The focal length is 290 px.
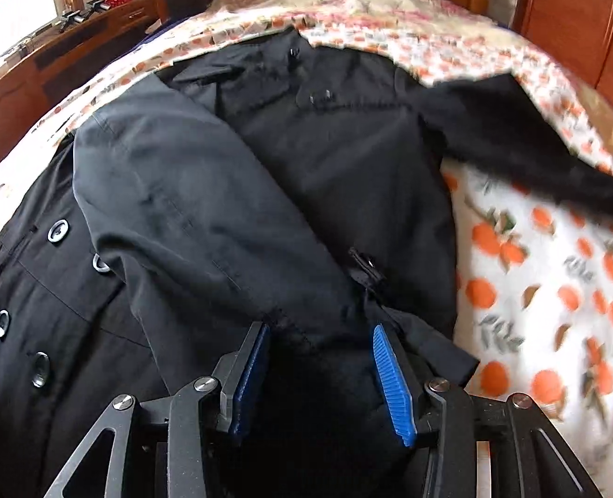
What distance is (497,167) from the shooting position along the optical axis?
18.6cm

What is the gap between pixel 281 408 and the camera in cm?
10.9

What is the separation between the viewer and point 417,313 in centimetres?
13.1

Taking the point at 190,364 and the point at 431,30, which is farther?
the point at 431,30

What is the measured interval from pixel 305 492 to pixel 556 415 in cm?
12.8

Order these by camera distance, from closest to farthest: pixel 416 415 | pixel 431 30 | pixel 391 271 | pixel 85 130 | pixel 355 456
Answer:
pixel 416 415
pixel 355 456
pixel 391 271
pixel 85 130
pixel 431 30

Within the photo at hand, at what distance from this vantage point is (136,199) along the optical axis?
18.2 cm

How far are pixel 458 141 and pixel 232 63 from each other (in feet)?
1.023

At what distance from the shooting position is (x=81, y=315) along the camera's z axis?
0.479 ft

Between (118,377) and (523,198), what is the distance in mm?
290

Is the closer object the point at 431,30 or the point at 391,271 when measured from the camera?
the point at 391,271

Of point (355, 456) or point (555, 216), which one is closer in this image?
point (355, 456)

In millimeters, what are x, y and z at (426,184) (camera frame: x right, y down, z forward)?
(72, -39, 168)

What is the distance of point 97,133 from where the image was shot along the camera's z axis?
0.783ft

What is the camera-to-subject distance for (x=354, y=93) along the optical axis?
24.7 cm

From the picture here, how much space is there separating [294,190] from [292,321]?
8.4cm

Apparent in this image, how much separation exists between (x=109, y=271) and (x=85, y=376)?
0.071 metres

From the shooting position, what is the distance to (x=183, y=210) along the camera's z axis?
0.167m

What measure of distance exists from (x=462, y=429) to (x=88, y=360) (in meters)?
0.182

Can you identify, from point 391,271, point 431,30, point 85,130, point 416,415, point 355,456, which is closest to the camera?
point 416,415

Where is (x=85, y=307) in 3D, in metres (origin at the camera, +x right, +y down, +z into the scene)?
(-0.143, 0.037, 0.150)

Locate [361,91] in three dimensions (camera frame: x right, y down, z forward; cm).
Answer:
(4.9, -14.6, 24.7)

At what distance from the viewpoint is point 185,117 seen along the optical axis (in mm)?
219
